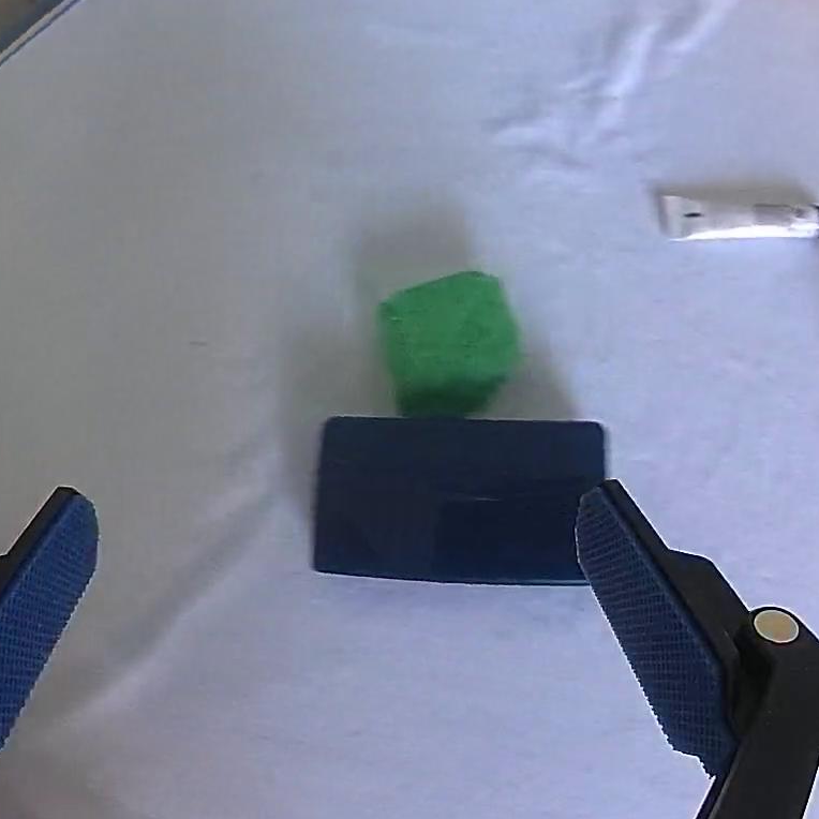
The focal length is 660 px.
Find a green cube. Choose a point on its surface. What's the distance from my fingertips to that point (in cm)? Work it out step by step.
Where the fingertips would meet: pixel (340, 504), depth: about 12.9 cm
Green cube: pixel (448, 353), depth: about 21.9 cm
Forward = object depth - fingertip depth = 21.9 - 12.9 = 9.0 cm
Right of the fingertips: about 3.7 cm
Down from the fingertips: about -2.6 cm
Total distance = sqrt(forward^2 + right^2 + down^2) = sqrt(9.0^2 + 3.7^2 + (-2.6)^2) = 10.1 cm
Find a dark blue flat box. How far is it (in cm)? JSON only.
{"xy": [458, 499], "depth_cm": 18.9}
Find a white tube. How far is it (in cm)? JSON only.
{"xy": [745, 217], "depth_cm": 22.5}
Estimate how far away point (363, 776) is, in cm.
17.5
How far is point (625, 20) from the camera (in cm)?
29.8
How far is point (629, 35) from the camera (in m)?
0.29
